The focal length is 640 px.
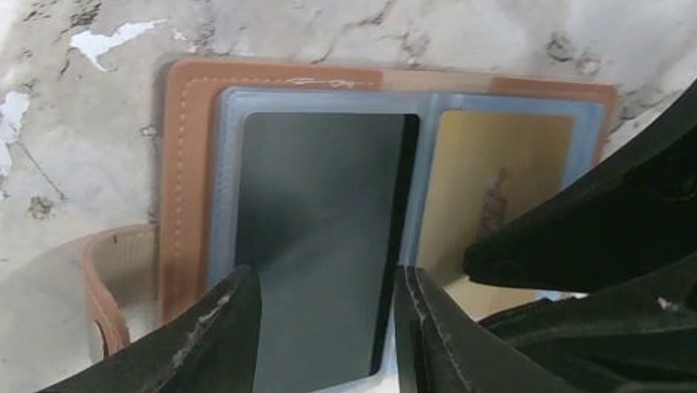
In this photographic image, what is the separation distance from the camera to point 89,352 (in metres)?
0.164

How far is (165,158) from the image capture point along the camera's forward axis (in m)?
0.156

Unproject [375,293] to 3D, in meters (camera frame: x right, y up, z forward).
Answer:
(0.008, -0.030, 0.197)

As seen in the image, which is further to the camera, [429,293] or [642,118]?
[642,118]

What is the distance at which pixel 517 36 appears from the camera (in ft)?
0.666

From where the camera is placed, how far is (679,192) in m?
0.164

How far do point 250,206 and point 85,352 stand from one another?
0.183 ft

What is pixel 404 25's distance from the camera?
0.181 m

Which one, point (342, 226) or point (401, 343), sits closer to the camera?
point (401, 343)

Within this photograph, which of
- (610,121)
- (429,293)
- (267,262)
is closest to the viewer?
(429,293)

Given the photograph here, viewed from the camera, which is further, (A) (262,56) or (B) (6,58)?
(A) (262,56)

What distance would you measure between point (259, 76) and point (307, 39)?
0.017 metres

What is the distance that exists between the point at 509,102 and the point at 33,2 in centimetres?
13.5

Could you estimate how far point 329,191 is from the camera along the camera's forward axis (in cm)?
17.7

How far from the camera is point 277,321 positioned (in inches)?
7.23

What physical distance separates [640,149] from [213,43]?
0.114m

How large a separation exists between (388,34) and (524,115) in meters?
0.056

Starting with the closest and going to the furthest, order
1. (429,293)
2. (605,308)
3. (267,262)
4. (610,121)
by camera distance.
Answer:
(429,293)
(605,308)
(267,262)
(610,121)

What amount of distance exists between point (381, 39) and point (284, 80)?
0.033 meters

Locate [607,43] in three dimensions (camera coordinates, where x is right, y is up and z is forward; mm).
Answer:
(92, 55, 226)

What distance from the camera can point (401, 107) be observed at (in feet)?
0.593

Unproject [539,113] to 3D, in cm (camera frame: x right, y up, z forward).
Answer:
(6.2, 2.7, 20.8)

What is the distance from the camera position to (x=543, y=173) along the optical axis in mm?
218
